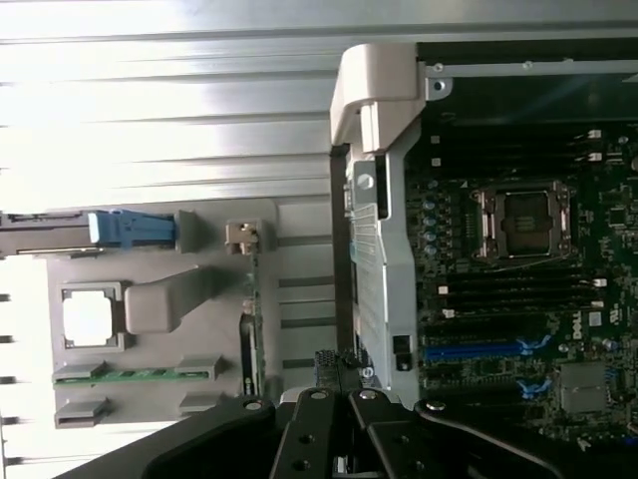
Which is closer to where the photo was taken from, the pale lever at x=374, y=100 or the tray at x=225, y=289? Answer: The pale lever sits closer.
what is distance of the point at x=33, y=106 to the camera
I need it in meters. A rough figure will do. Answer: Roughly 0.37 m.
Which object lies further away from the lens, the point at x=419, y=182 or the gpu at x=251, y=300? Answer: The point at x=419, y=182 is farther.
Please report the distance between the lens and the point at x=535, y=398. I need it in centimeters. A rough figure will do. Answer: About 37 cm from the camera.
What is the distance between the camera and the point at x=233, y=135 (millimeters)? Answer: That's 374 mm.
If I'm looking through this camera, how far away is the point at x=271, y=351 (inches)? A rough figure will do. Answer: Maybe 15 in.
